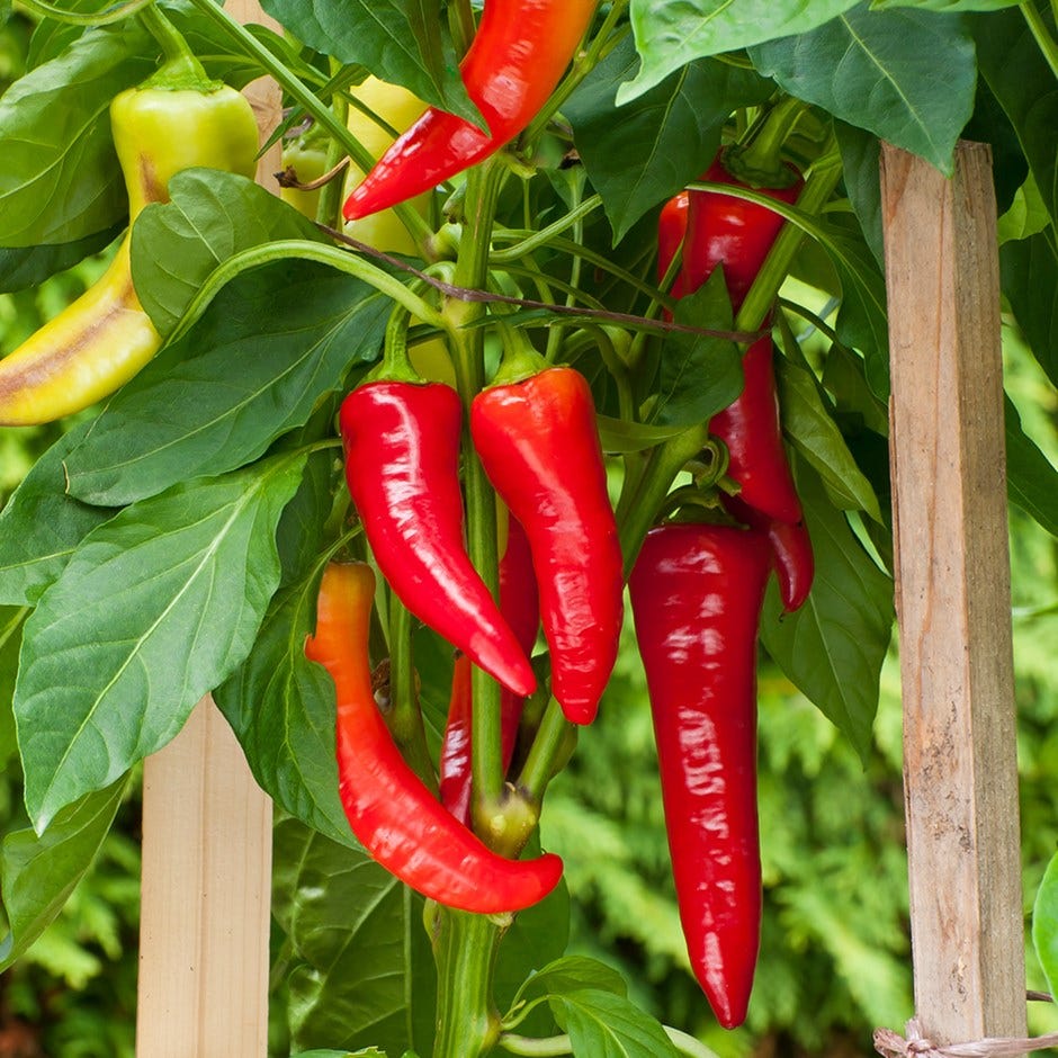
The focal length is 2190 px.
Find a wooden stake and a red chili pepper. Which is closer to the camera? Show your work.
Wooden stake: pixel (956, 595), depth ≈ 53.0 cm
Red chili pepper: pixel (707, 736), depth ≈ 64.7 cm
Depths: 53.0 < 64.7
Answer: wooden stake
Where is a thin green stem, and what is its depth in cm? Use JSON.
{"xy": [476, 476], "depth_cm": 61.1}
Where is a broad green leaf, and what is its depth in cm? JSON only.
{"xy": [146, 629], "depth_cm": 57.9}
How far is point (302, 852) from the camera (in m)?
0.766
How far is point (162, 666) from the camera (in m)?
0.574
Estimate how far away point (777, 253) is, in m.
0.626
